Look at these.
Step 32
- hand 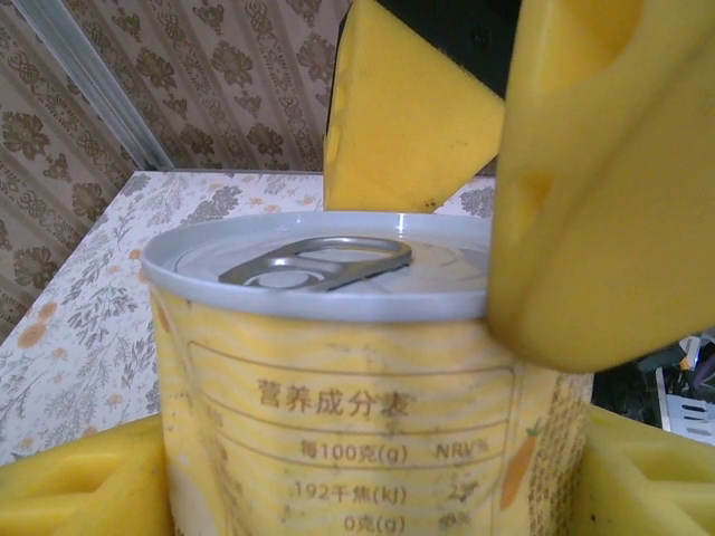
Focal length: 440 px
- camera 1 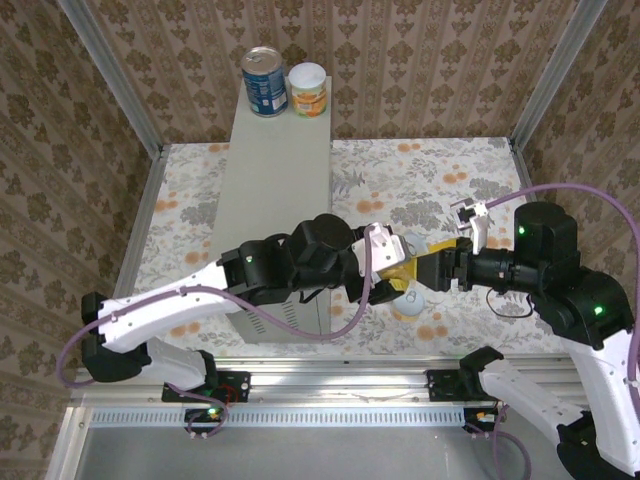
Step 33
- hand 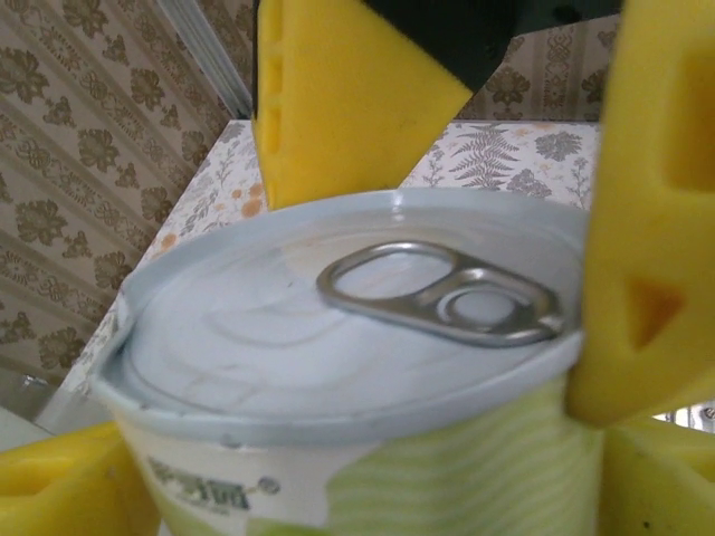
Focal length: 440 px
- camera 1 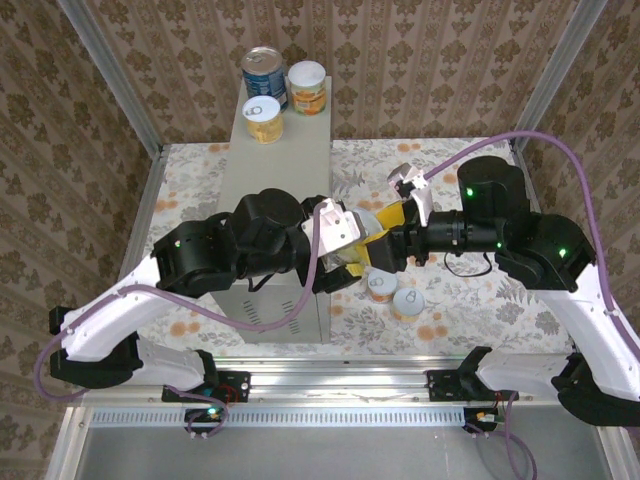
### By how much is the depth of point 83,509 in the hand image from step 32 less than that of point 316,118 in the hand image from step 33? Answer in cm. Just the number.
3.8

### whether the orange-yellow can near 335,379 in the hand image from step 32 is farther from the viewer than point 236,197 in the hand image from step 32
No.

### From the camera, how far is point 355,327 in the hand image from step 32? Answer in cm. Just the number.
4.5

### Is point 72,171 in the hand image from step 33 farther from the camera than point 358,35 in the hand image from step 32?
Yes.

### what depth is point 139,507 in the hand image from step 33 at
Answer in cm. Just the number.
8.1

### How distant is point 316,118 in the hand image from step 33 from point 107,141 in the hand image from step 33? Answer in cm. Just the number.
72.6

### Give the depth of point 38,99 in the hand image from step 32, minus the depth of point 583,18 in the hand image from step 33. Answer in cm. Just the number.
54.1

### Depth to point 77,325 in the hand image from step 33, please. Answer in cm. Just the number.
68.3

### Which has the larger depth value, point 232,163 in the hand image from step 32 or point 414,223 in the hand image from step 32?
point 232,163 in the hand image from step 32

